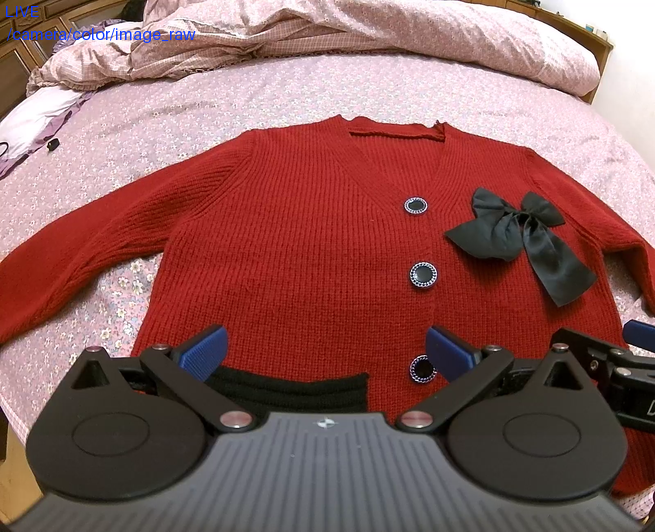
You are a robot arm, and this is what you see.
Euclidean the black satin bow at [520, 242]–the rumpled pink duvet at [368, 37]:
605 millimetres
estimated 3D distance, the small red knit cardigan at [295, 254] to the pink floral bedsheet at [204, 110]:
349 millimetres
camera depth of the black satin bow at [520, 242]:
245 millimetres
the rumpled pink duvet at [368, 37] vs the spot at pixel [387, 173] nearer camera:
the spot at pixel [387, 173]
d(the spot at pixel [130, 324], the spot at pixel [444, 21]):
826 millimetres
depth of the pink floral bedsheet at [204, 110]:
427 millimetres
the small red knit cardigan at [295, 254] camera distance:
239 millimetres
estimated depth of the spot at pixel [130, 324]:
190 millimetres
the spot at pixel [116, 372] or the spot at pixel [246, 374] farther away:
the spot at pixel [246, 374]
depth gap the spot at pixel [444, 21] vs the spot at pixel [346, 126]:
171 millimetres
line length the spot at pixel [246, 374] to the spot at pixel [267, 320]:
42 millimetres
